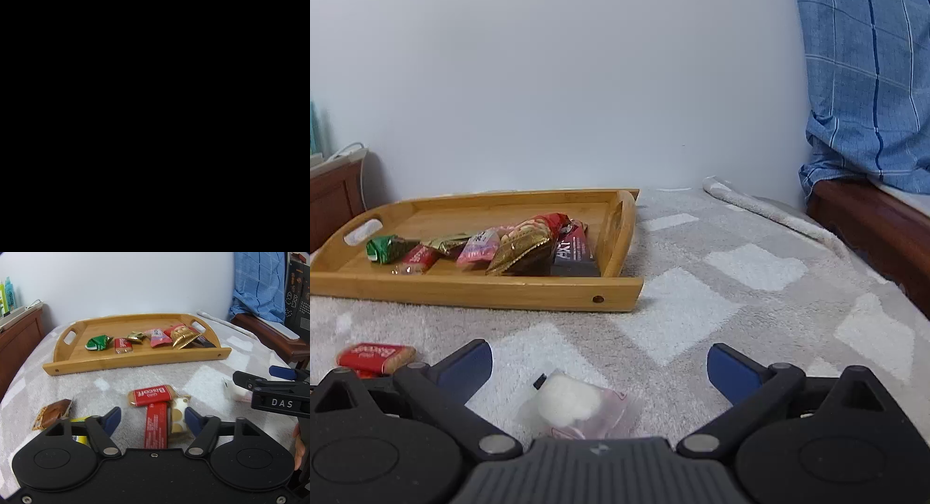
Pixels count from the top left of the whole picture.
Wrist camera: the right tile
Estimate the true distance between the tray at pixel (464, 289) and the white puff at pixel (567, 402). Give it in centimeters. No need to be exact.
~14 centimeters
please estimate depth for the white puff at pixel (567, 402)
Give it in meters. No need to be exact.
~0.17 meters
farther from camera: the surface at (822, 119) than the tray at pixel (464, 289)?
yes
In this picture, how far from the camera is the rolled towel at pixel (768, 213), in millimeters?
~471 millimeters
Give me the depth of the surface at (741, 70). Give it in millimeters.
~577 millimeters
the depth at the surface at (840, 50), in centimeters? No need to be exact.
~47 centimeters
